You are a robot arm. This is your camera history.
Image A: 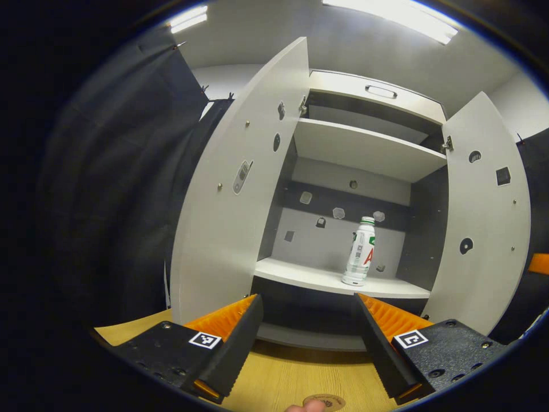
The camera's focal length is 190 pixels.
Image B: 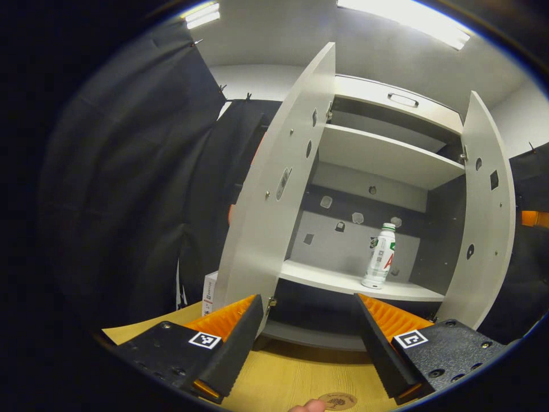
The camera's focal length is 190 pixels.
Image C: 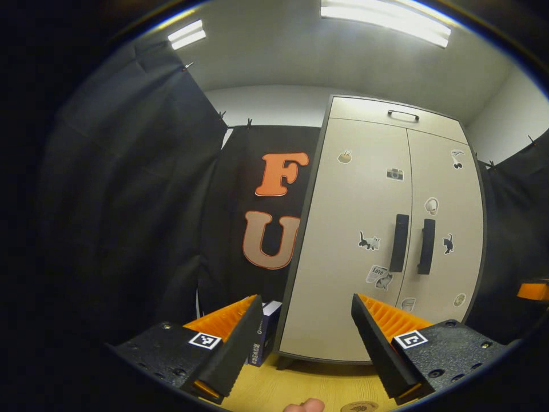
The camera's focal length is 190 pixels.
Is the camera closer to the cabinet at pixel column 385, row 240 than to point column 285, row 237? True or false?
True.

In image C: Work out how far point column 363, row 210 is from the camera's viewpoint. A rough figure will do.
37 centimetres.

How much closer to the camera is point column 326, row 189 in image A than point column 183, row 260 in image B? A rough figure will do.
12 centimetres.

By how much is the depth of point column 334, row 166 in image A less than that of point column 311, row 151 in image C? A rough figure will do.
30 centimetres.

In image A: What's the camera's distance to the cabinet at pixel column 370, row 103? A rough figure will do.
43 centimetres.

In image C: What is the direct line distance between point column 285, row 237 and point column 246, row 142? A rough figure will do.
72 centimetres.

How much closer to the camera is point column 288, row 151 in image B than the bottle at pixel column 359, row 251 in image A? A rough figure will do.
17 centimetres.

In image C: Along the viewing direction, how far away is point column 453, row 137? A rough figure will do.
33 centimetres.

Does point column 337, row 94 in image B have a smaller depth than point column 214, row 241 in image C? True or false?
True.

